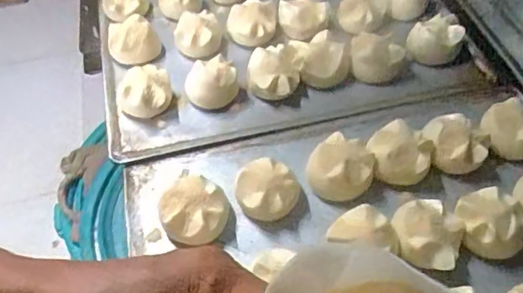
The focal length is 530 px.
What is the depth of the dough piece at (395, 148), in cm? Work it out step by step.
Edges: (399, 118), (399, 186)
Physical span ~ 7.0 cm
Span in pixels = 186 - 118 = 68 px
Depth = focal length * physical span / span in pixels = 530 * 7.0 / 68 = 54.6 cm
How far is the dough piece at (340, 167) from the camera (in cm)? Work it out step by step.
Edges: (339, 132), (339, 203)
Physical span ~ 7.3 cm
Span in pixels = 203 - 132 = 71 px
Depth = focal length * physical span / span in pixels = 530 * 7.3 / 71 = 54.5 cm
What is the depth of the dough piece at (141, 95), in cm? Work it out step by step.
Edges: (116, 92), (173, 92)
Physical span ~ 6.6 cm
Span in pixels = 173 - 116 = 57 px
Depth = focal length * physical span / span in pixels = 530 * 6.6 / 57 = 61.4 cm
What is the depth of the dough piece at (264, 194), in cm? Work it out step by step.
Edges: (234, 190), (301, 190)
Physical span ~ 6.6 cm
Span in pixels = 301 - 234 = 67 px
Depth = focal length * physical span / span in pixels = 530 * 6.6 / 67 = 52.2 cm
